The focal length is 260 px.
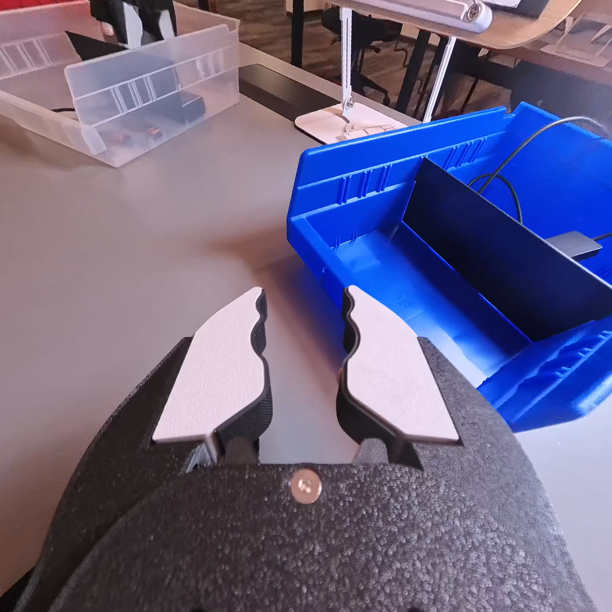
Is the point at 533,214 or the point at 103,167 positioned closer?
the point at 533,214

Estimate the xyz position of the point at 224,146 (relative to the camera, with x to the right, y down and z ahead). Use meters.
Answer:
(-0.121, -0.236, 0.380)

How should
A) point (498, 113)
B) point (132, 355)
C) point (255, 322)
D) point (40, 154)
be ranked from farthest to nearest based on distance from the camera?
point (40, 154), point (498, 113), point (132, 355), point (255, 322)

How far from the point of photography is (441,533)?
0.044m

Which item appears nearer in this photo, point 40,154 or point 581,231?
point 581,231

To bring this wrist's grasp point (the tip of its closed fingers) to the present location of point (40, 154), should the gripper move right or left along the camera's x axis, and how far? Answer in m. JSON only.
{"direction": "left", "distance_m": 0.347}

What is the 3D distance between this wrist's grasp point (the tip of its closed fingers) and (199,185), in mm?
269

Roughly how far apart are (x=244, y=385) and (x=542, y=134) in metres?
0.394

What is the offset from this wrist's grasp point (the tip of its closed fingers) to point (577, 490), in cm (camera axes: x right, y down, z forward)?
(18.4, 13.3, 3.0)

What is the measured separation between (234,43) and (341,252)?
1.266ft

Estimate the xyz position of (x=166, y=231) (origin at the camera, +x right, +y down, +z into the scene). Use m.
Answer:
(-0.151, -0.081, 0.278)

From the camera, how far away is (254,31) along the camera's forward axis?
336.2 cm

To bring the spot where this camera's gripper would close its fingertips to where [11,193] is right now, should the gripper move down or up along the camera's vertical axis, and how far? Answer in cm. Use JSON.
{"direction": "up", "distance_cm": 11.9}

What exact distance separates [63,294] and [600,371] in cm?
36.6

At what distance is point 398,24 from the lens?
1.916 m

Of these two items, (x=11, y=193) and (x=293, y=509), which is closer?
(x=293, y=509)

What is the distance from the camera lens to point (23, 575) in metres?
0.134

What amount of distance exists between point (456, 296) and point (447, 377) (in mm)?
211

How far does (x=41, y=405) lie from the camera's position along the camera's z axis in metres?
0.178

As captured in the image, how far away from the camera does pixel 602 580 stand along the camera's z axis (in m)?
0.150

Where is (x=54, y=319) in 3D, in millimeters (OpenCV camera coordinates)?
(-209, 11, 213)

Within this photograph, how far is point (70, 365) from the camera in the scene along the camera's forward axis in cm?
19.4

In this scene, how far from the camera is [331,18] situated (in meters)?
1.872

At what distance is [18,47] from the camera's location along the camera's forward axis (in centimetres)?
34.4

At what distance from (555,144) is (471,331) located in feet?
0.736

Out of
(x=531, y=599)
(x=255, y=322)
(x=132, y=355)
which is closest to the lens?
(x=531, y=599)

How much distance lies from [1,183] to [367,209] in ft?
1.384
